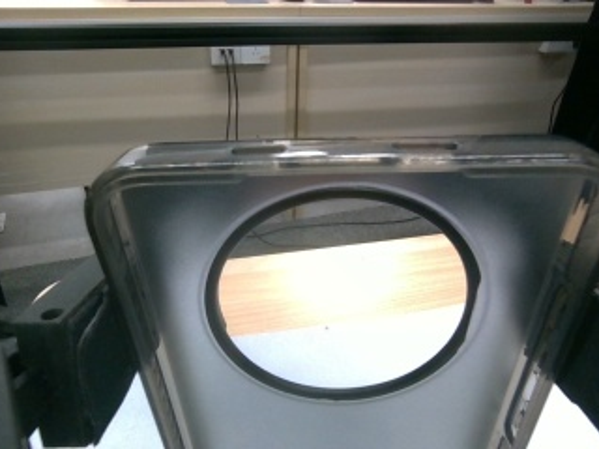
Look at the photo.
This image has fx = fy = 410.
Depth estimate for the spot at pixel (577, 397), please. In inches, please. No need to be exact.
3 in
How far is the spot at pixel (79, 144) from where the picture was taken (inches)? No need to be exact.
46 in
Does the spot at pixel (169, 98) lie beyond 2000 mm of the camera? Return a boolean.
false
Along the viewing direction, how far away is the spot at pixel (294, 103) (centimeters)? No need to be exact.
129 cm
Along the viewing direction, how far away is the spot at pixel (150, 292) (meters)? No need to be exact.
0.07 m
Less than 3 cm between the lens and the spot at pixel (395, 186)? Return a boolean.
false
